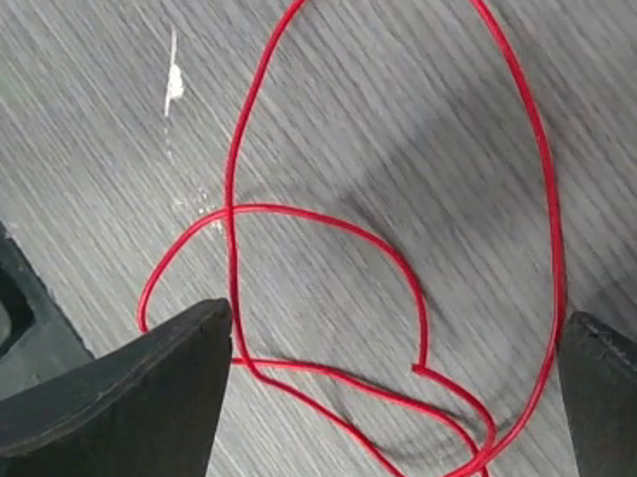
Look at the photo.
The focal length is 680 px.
<question>If I'm looking through this camera, how far away is point (x=236, y=320)? Measure in inches.</question>
<answer>7.8</answer>
<question>Say the depth of point (x=73, y=339). Measure in inches.</question>
<answer>9.6</answer>
<question>So how far away from us is point (x=554, y=85) in this picture? Measure in inches.</question>
<answer>5.2</answer>
<question>Point (x=525, y=311) nearer to the lens than point (x=360, y=405)?</question>
<answer>yes</answer>
<question>Distance, point (x=236, y=320) to point (x=554, y=85)? Measure in inches.</question>
<answer>4.4</answer>
